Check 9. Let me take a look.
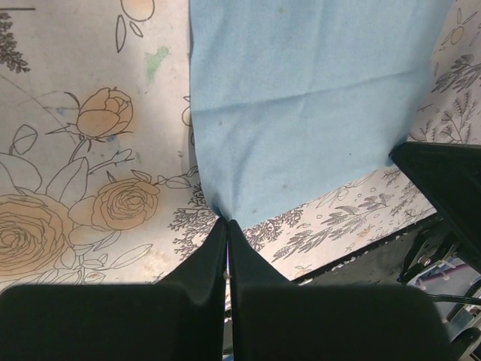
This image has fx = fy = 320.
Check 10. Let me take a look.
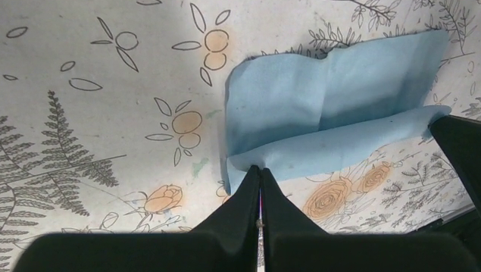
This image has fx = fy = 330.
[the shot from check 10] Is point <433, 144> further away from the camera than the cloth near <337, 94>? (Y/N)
Y.

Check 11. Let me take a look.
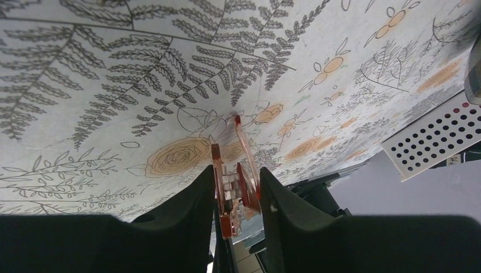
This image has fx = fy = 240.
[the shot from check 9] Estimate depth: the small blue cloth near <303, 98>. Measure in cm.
14.5

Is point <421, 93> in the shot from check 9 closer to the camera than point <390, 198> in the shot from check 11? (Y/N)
Y.

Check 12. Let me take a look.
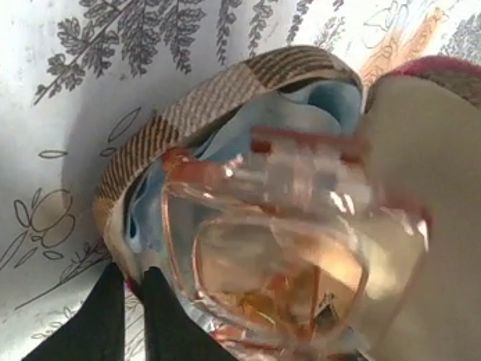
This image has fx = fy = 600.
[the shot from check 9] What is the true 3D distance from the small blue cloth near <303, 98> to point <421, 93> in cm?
9.0

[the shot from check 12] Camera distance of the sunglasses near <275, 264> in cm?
12.2

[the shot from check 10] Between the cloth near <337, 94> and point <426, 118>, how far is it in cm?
6.4

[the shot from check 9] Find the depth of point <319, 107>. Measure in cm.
15.3

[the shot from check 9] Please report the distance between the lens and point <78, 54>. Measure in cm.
9.2

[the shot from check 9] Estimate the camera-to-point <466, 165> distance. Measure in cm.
18.0

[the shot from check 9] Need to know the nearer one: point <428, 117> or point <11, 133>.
point <11, 133>

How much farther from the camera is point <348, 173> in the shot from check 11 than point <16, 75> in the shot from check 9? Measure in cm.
63.5

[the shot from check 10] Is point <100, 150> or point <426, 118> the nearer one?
point <100, 150>

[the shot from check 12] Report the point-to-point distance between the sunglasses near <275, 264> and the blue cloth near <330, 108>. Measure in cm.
3.5

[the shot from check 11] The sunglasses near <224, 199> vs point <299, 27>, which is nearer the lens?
point <299, 27>

